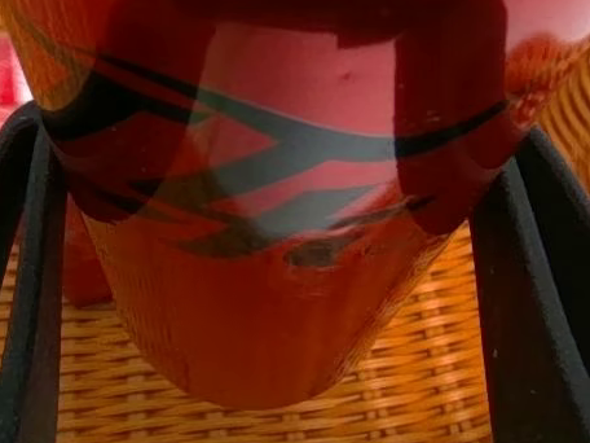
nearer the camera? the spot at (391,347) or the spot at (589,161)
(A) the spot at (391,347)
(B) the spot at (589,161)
B
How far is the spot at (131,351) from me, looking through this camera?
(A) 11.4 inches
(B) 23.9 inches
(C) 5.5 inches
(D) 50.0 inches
A
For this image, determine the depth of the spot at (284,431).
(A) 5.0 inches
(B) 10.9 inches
B
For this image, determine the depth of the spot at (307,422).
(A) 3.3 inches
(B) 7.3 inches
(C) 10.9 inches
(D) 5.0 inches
C
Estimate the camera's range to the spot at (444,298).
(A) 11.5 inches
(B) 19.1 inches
A
